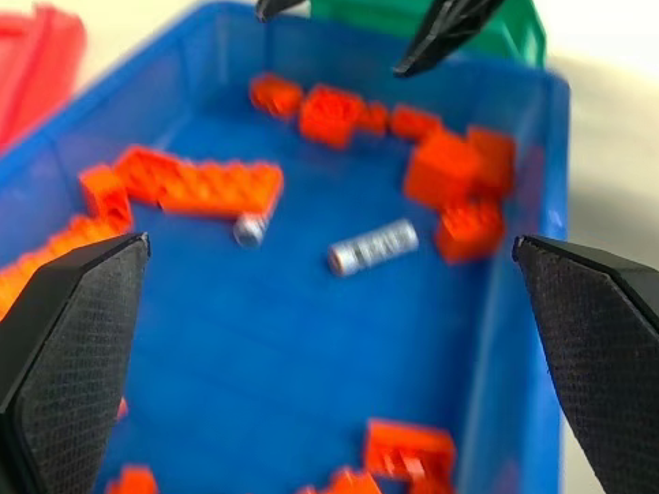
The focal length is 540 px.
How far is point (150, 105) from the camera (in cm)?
31.1
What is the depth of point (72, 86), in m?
0.366
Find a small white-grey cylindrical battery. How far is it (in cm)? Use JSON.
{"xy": [385, 243], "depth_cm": 26.6}
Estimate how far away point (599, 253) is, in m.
0.085
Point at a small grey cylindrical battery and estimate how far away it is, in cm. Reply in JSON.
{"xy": [249, 229], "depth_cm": 26.8}
